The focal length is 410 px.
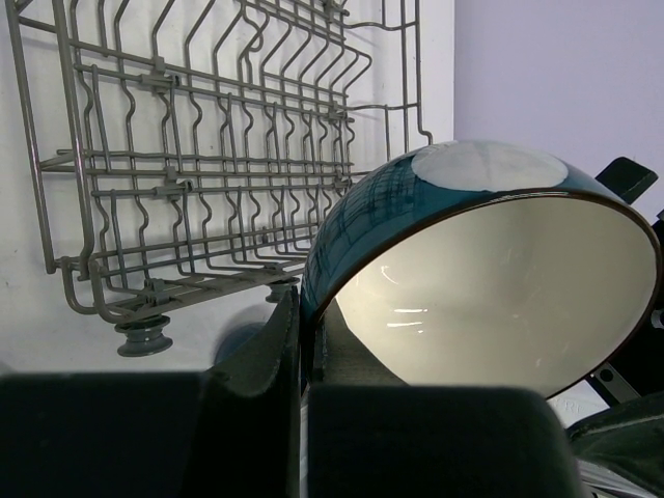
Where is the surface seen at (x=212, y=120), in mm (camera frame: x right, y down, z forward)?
(-106, -116, 360)

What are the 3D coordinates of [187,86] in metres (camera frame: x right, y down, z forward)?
(-0.119, -0.137, 0.336)

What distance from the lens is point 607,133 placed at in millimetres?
718

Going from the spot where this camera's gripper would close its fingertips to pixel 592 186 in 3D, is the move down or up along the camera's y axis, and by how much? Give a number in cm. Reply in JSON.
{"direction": "up", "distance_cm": 3.6}

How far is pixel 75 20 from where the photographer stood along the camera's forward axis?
268 mm

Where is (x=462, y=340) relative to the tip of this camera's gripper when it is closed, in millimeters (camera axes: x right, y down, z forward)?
(66, 23, 35)

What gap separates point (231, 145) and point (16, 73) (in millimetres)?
165

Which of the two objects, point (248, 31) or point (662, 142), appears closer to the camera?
point (248, 31)

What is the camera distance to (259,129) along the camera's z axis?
406mm

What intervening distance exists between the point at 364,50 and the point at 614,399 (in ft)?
1.648

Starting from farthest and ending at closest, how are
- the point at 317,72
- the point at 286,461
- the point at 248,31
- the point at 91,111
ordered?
the point at 317,72 → the point at 248,31 → the point at 91,111 → the point at 286,461

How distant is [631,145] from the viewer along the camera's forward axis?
2.297 ft

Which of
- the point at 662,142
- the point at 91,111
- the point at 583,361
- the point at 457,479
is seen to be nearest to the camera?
the point at 457,479

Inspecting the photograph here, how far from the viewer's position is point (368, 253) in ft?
0.362

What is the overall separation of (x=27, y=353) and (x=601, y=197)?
32.1 cm

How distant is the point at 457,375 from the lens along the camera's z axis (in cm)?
18.2

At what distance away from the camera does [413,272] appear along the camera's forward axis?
0.178 m

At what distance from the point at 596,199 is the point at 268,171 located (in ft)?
1.120

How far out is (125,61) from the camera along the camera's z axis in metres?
0.297

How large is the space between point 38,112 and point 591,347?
33.3 centimetres

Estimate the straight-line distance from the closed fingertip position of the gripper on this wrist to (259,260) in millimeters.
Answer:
278

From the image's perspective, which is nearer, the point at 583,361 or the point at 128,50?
the point at 583,361

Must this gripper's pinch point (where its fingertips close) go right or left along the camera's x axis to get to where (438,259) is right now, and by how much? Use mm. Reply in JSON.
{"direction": "right", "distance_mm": 53}

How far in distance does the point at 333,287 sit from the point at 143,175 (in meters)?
0.254

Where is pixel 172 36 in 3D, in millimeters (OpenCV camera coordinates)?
(-128, -174, 326)

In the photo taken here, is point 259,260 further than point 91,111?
Yes

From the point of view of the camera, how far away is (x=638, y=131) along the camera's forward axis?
0.692 meters
